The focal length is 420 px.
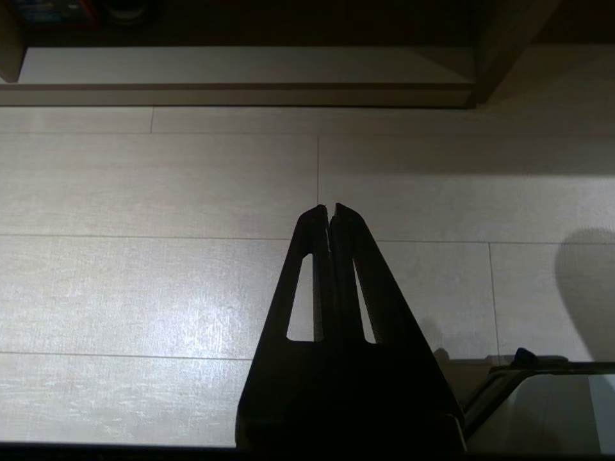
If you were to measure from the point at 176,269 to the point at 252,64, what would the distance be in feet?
1.203

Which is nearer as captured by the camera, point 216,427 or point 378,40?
point 216,427

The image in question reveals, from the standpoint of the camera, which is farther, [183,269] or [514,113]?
[514,113]

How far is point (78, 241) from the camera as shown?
70.2 cm

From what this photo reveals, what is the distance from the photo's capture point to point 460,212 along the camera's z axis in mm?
717

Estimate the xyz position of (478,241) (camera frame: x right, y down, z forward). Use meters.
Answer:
(0.283, 0.017, 0.705)

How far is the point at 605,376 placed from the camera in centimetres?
41.7

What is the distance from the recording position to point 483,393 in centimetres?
46.0

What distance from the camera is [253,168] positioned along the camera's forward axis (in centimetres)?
73.7

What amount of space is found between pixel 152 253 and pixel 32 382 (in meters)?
0.276

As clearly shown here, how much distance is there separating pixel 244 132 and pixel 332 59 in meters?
0.196

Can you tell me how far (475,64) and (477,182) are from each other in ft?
0.631

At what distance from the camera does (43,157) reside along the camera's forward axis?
2.434 ft

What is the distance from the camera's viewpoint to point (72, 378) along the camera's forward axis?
2.118ft

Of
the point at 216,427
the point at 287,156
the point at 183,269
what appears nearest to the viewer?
the point at 216,427

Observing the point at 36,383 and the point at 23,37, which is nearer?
the point at 36,383

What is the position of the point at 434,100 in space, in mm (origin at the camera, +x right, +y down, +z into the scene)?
(221, -227, 741)

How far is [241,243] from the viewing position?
70.3 cm

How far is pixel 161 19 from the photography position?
2.375 feet

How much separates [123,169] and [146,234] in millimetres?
131

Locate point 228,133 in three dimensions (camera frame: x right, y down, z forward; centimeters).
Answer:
(-14.4, -17.6, 75.4)

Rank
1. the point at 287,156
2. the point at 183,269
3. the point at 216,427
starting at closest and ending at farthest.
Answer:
the point at 216,427 → the point at 183,269 → the point at 287,156

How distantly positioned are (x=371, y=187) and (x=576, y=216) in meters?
0.344
